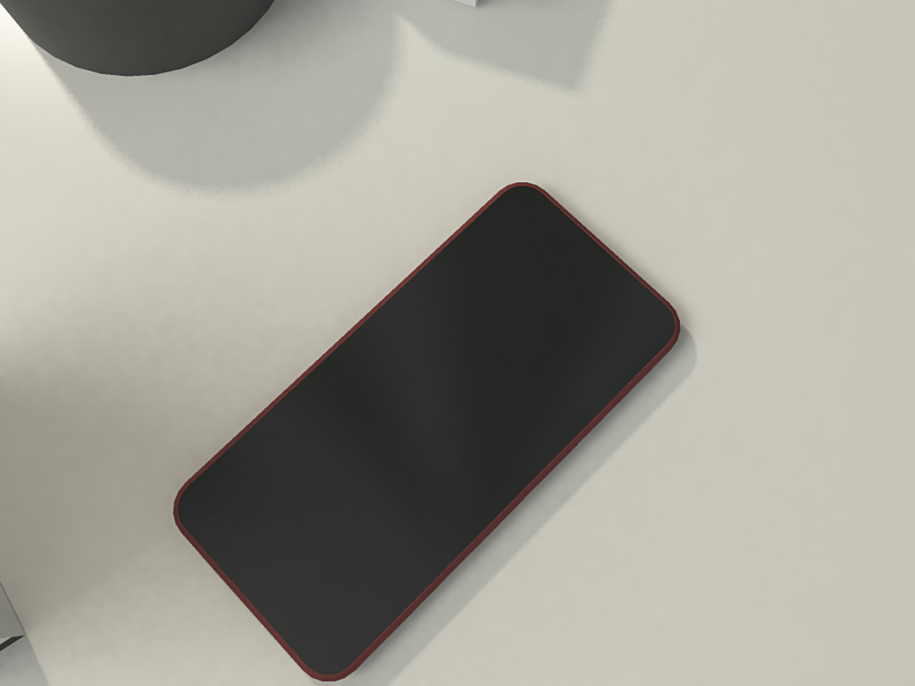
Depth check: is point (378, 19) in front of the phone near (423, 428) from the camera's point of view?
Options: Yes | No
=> No
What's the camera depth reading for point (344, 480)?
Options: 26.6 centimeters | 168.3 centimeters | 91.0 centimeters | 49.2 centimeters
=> 26.6 centimeters
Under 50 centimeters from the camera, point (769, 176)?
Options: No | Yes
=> Yes
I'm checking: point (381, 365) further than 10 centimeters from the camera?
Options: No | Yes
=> Yes
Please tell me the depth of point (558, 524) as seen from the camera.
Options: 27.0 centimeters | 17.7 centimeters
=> 27.0 centimeters
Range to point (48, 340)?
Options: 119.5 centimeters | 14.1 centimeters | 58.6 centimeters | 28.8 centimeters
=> 28.8 centimeters
